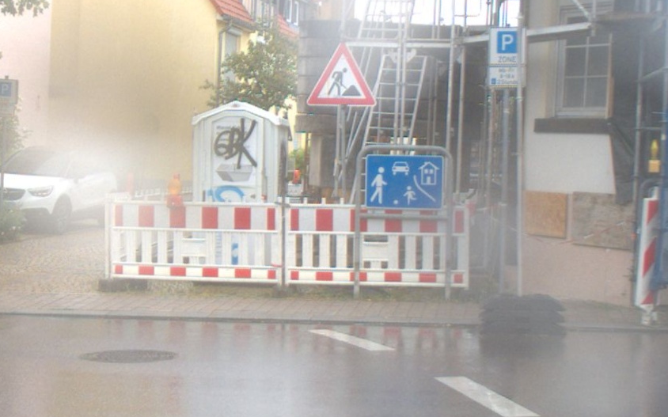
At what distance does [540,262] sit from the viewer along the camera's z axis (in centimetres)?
1559

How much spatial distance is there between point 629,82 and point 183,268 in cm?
556

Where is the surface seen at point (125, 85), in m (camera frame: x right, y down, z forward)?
(-6.76, -3.79, 40.94)

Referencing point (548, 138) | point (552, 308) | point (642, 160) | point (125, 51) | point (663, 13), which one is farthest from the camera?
point (125, 51)

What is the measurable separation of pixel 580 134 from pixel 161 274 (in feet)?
17.2

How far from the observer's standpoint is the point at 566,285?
1523cm

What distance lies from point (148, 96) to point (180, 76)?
127cm

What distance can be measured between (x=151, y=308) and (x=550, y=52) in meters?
5.59

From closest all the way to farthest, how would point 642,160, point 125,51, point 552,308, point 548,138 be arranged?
point 552,308 < point 642,160 < point 548,138 < point 125,51

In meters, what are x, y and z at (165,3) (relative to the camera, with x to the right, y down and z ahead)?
(-5.41, -6.25, 40.62)

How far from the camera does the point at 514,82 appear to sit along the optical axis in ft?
47.8

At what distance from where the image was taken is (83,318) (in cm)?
1336

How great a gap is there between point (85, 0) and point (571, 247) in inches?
1138

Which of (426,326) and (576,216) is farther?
(576,216)

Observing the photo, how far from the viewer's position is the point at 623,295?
576 inches

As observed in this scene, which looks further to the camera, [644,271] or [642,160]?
[642,160]

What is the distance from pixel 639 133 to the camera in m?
14.3

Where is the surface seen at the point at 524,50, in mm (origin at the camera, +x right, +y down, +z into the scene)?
(2104, -1676, 14304)

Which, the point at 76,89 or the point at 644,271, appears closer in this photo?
the point at 644,271

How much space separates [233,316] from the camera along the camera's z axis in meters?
13.4

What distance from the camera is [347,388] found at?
9183 millimetres

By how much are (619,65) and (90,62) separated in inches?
1131

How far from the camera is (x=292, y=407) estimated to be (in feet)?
27.5
